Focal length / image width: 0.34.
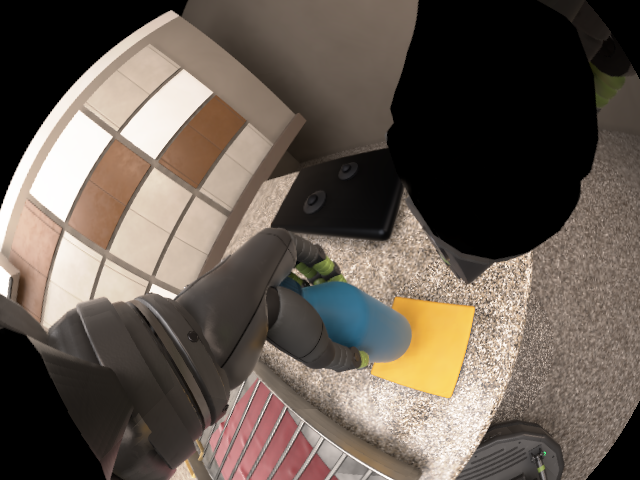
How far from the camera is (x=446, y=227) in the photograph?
21 millimetres

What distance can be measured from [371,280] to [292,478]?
42.8 centimetres

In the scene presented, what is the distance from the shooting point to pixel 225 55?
864mm

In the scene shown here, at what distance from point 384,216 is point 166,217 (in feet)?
3.06

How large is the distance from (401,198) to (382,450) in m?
0.44

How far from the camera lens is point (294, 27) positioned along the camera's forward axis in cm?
101.8

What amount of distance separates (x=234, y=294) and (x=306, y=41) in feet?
6.00

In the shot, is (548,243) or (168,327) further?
(548,243)

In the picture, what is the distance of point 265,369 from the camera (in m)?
0.39

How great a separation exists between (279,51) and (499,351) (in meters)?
2.07

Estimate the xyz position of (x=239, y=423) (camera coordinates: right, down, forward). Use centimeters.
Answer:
(-19.2, 43.9, 35.8)

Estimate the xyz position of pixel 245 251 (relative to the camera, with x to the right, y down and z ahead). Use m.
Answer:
(-0.039, 0.006, 0.108)

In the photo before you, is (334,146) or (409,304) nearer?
(409,304)

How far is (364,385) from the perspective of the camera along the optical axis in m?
0.28

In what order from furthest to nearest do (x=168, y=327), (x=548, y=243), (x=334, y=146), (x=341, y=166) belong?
(x=334, y=146) > (x=548, y=243) > (x=341, y=166) > (x=168, y=327)

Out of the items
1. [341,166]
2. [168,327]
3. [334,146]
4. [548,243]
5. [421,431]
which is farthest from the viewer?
[334,146]

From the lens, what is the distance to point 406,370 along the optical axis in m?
0.24

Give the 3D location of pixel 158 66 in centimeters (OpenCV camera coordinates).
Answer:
(-82.7, -88.8, 62.0)

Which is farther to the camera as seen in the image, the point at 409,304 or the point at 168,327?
the point at 409,304

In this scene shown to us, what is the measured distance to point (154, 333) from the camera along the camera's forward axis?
0.05m

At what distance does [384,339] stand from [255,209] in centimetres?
80.8

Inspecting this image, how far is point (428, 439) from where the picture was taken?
0.568ft

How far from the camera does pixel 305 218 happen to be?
1.751 ft
